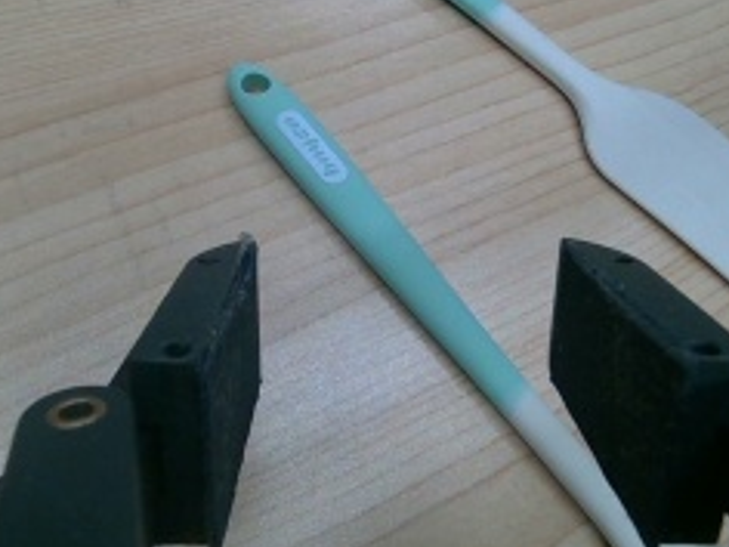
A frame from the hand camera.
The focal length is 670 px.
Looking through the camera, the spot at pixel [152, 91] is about 17.4 cm away.
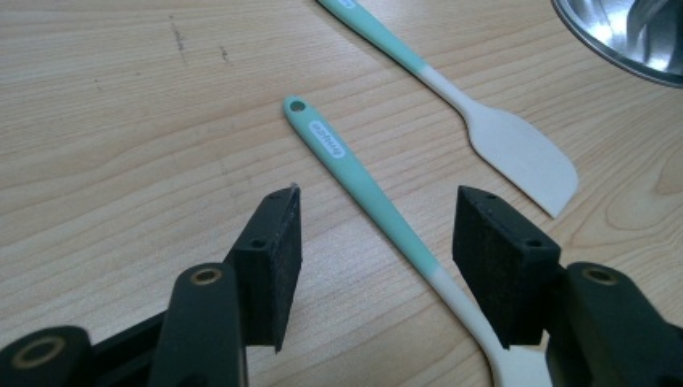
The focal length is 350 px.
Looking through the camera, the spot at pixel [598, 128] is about 20.7 cm away.
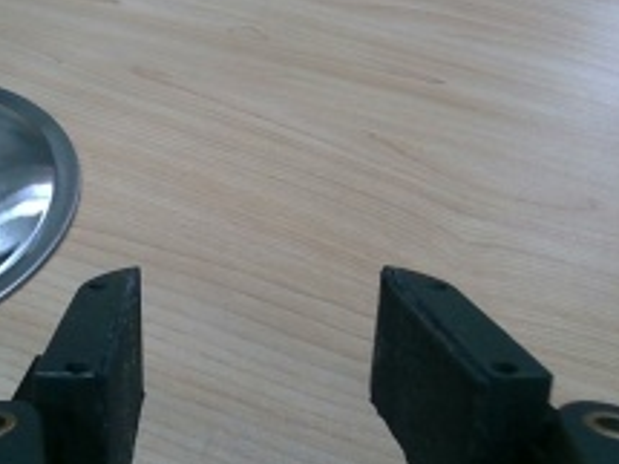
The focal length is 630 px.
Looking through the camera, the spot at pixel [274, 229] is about 23.9 cm away.
